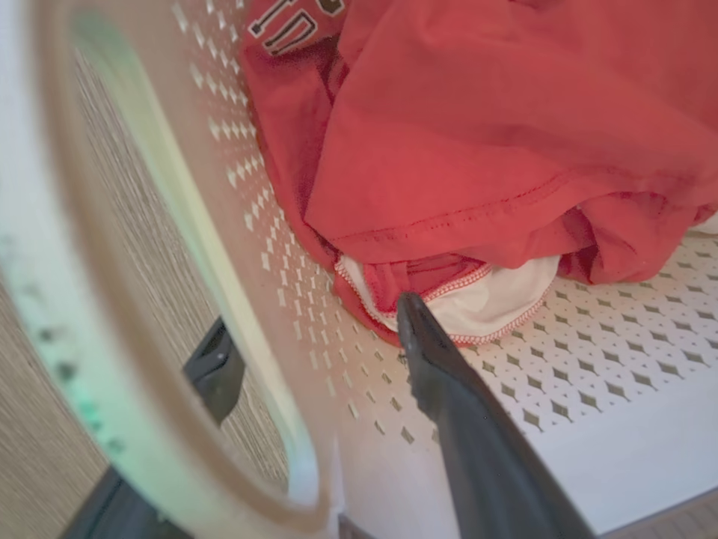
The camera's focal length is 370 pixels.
Comparing pixel (278,143) with pixel (422,357), the object at greater depth is pixel (278,143).
By my estimate, pixel (470,336) is 167 mm from the camera.
Of pixel (652,58) and pixel (97,141), the camera is farther from pixel (97,141).
